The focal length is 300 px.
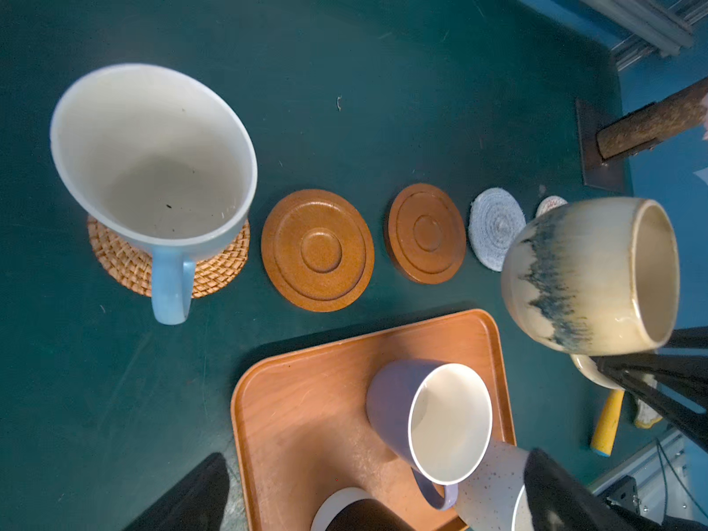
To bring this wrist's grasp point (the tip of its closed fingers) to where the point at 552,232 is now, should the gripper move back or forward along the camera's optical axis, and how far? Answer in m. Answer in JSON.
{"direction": "forward", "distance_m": 0.086}

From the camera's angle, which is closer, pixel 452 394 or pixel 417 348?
pixel 452 394

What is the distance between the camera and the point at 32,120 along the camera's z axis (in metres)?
0.223

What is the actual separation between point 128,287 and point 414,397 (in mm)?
221

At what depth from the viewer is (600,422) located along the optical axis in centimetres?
40.3

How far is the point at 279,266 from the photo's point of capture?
0.264 meters

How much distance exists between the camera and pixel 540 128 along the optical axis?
433 mm

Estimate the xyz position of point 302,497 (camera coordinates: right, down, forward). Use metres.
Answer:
(-0.045, 0.191, 0.258)

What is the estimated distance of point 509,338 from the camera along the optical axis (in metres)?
0.372

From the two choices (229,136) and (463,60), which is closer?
(229,136)

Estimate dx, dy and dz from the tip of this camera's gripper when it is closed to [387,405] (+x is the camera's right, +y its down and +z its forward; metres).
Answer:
(0.021, 0.056, 0.149)

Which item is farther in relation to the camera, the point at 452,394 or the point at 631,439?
the point at 631,439

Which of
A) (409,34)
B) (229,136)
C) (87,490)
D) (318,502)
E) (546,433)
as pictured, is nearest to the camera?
(229,136)

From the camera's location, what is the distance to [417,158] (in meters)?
0.341

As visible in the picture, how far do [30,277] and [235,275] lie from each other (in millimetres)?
123

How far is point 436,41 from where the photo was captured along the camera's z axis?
369mm

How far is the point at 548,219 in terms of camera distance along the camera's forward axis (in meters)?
0.187

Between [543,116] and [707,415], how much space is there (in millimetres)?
419

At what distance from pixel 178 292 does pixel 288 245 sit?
0.401 ft

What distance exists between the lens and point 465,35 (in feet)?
1.281

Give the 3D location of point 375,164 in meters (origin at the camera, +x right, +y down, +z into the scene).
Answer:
(0.024, -0.100, 0.320)

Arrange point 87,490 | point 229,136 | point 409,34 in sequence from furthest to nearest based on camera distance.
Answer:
1. point 409,34
2. point 87,490
3. point 229,136

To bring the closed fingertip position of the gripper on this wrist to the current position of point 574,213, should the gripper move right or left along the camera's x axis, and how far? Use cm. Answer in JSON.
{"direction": "right", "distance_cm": 12.9}

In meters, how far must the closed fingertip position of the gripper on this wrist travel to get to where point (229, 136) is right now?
0.159

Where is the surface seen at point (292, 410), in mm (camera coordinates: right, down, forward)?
(-53, 120, 262)

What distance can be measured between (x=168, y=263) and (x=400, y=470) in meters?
0.280

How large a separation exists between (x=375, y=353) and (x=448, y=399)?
0.266 feet
